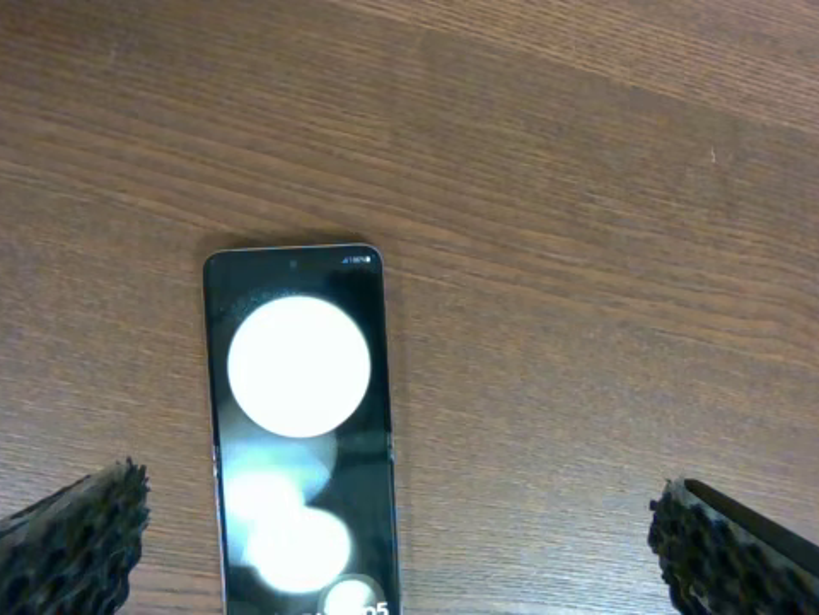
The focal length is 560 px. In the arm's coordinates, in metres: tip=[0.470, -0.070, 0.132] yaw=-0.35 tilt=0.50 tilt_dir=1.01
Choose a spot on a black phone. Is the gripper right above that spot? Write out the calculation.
Black phone: pixel (296, 298)
Where the gripper would land: (371, 401)
Error right in the picture ≈ -0.030 m
Error up in the picture ≈ 0.042 m
Picture right, in the arm's axes = (cos(yaw), sin(yaw)) = (cos(-0.35), sin(-0.35)) = (0.939, -0.343)
Picture up, in the arm's axes = (-sin(yaw), cos(yaw)) = (0.343, 0.939)
Move = error right · picture right + error up · picture up = -0.030 · (0.939, -0.343) + 0.042 · (0.343, 0.939) = (-0.014, 0.050) m
Target = tip + move = (0.470, -0.070) + (-0.014, 0.050) = (0.456, -0.020) m
Length of the move = √((-0.014)² + 0.050²) = 0.052 m
Lined up (within 0.02 m)? 0.052 ≥ 0.02, so no
